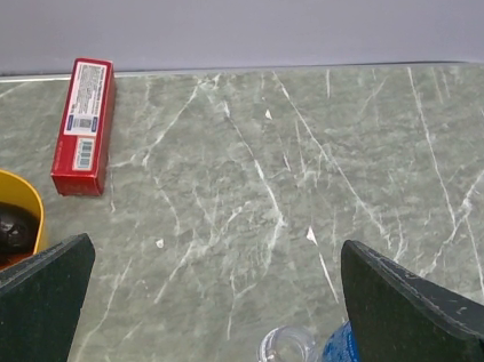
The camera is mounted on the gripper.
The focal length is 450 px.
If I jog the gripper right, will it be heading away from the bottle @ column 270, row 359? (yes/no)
no
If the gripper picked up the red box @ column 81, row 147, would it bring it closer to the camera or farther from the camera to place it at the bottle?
closer
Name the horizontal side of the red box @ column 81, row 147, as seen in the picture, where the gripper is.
right
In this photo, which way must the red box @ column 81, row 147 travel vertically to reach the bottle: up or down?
down
